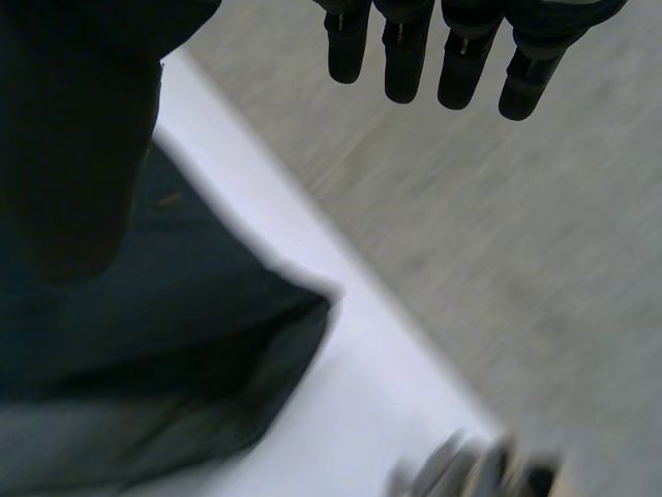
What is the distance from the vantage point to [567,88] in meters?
0.517

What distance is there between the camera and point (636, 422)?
513mm

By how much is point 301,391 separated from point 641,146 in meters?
0.490

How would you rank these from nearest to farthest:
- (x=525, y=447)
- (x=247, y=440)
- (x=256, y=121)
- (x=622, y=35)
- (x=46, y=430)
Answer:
(x=46, y=430) < (x=247, y=440) < (x=622, y=35) < (x=525, y=447) < (x=256, y=121)

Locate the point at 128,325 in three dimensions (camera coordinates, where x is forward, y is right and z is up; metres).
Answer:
(0.278, -0.136, -0.055)

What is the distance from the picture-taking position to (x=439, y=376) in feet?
1.903

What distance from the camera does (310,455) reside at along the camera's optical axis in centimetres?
31.4

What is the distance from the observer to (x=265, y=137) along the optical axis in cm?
72.8

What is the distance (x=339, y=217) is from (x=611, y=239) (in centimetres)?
37.9

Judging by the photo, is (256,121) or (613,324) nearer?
(613,324)

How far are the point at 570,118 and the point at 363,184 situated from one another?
0.295 metres

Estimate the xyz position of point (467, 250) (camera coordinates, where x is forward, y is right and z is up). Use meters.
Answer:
(0.590, 0.202, -0.007)

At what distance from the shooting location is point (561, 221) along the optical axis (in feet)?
1.745

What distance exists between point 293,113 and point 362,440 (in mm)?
530

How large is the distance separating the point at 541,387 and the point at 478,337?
0.343 ft

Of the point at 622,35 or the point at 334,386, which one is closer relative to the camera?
the point at 334,386

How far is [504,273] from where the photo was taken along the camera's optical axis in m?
0.569

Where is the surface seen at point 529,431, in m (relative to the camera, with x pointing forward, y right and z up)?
(0.571, 0.285, -0.263)

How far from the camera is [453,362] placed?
2.007ft

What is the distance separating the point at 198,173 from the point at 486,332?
1.482 ft

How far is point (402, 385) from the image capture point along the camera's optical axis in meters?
0.489

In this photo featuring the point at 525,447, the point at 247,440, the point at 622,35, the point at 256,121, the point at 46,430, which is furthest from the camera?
the point at 256,121

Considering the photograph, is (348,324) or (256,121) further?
(256,121)
